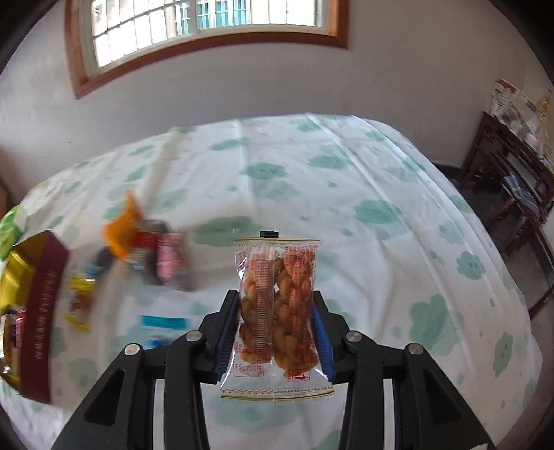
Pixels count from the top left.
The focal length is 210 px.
Give me the range from the camera to the spot at pixel (352, 105).
(a) 1433 mm (b) 2083 mm (c) 678 mm (d) 985 mm
Answer: (d)
depth of the spot at pixel (139, 377)
(a) 50 mm (b) 79 mm
Answer: (a)
What distance separates the spot at pixel (341, 213) from the camera?
(a) 168 mm (b) 243 mm
Answer: (b)
Between the spot at pixel (375, 246) and the spot at pixel (138, 395), how far is it?
(a) 756 mm (b) 231 mm (c) 418 mm (d) 1367 mm
Answer: (b)
Tell me the distance from the camera to the spot at pixel (256, 351).
(a) 93 mm (b) 171 mm
Answer: (a)
Between the spot at pixel (341, 213) and the spot at pixel (256, 351), how far is it?
(a) 195 mm (b) 96 mm (c) 399 mm (d) 816 mm
Answer: (a)
